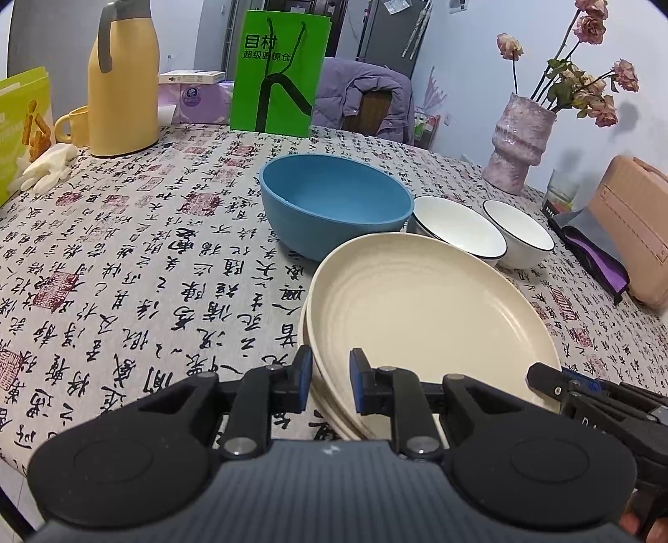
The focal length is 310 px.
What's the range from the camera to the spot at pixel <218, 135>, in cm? 54.6
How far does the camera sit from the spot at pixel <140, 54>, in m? 0.346
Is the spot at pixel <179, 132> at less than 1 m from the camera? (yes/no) Yes
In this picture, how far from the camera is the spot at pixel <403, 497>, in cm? 4.4
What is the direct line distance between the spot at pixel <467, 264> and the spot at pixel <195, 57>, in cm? 301.7
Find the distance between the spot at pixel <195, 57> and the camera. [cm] 209.1
